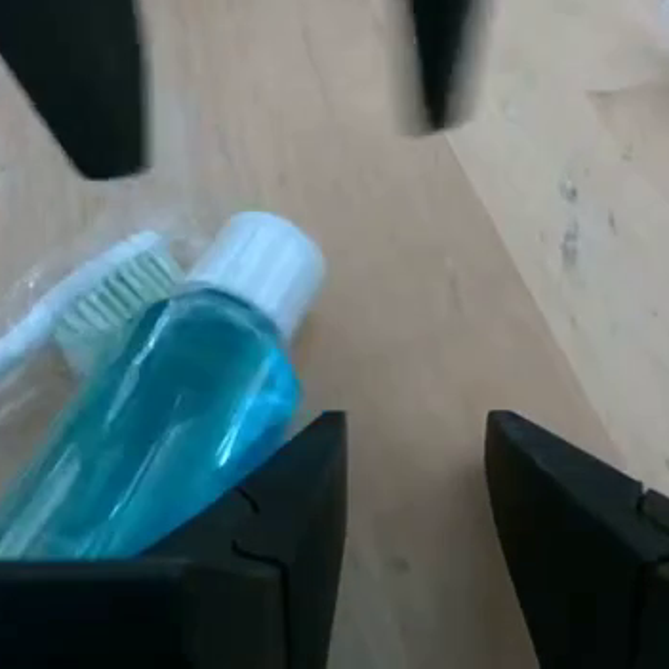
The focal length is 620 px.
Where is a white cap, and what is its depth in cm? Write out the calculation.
Position in the image: (262, 265)
Edge pixels: (215, 239), (313, 295)
Span in pixels = √((313 - 215)² + (295 - 239)²) = 113 px
True span ≈ 2.1 cm
Distance = focal length · true span / span in pixels = 620 · 2.1 / 113 = 11.5 cm
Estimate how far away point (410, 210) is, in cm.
14.8
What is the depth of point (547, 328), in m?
0.129
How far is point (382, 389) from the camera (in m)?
0.119
